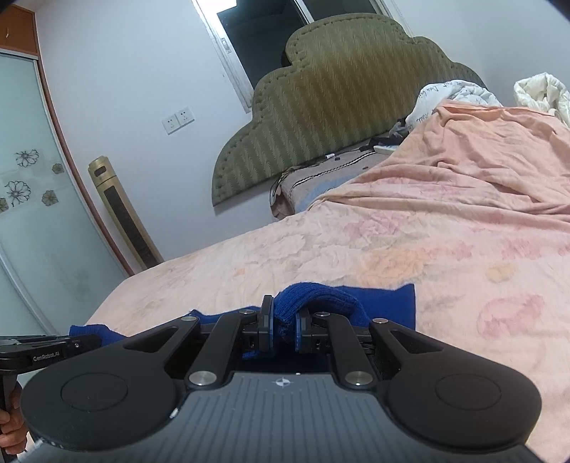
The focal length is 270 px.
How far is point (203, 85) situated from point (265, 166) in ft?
1.919

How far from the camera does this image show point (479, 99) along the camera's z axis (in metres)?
0.555

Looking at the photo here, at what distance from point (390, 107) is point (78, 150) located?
1905 mm

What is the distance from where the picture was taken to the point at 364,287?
0.331 metres

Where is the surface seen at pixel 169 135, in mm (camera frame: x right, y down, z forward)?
(-619, -565, 1302)

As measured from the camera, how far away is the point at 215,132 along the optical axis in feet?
4.368

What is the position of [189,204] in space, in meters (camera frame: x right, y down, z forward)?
(-0.522, -0.191, 1.440)

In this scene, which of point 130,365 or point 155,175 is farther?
point 155,175

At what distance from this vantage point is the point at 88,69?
105.8cm

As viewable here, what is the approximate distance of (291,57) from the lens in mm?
1189

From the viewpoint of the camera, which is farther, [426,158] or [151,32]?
[151,32]

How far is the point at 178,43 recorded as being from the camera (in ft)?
3.699

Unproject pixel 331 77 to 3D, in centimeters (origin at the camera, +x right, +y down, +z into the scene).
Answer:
(26.8, -87.0, 124.1)

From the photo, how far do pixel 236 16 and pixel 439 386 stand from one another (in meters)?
1.749

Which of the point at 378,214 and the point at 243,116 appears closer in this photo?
the point at 378,214

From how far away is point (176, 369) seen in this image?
6.4 centimetres

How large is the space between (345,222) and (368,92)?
1160mm

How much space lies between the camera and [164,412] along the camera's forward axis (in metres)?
0.042

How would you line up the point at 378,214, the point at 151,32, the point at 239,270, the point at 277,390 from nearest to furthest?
1. the point at 277,390
2. the point at 378,214
3. the point at 239,270
4. the point at 151,32

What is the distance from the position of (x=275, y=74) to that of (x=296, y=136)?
1.179 feet

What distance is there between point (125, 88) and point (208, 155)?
2.242ft

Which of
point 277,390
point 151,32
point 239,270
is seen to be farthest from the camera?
point 151,32

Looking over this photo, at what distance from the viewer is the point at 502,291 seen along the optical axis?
0.681 ft
